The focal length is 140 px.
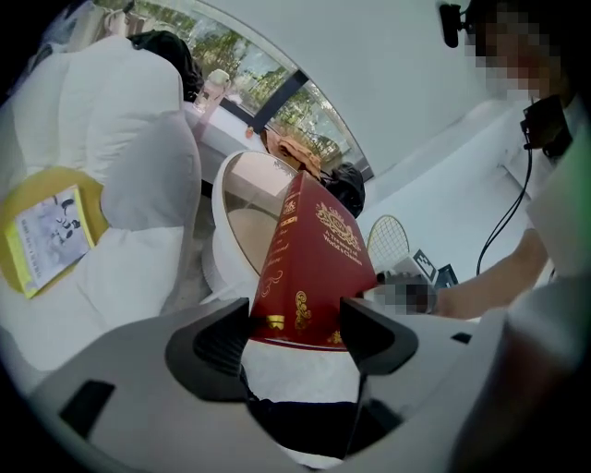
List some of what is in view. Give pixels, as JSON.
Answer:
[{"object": "book", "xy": [314, 269]}]

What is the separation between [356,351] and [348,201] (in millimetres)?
931

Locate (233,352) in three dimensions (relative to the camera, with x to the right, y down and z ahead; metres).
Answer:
(-0.035, 0.067, 0.061)

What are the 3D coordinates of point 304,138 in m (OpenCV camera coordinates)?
(0.062, -0.722, 0.923)

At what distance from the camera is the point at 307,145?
38.26 inches

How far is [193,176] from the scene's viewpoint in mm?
247

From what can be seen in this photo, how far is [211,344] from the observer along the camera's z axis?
4.6cm

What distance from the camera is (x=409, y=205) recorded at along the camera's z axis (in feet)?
3.374

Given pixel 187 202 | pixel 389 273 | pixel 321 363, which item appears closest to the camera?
pixel 389 273

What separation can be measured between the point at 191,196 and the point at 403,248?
4.899 feet

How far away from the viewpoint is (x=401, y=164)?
2.971 feet

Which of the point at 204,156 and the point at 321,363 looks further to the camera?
the point at 321,363

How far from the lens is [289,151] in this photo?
0.653m

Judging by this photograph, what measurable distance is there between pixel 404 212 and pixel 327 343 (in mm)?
1423

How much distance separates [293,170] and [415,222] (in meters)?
1.377

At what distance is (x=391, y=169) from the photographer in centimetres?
96.0

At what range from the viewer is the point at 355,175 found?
795 mm

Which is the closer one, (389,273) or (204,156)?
(389,273)
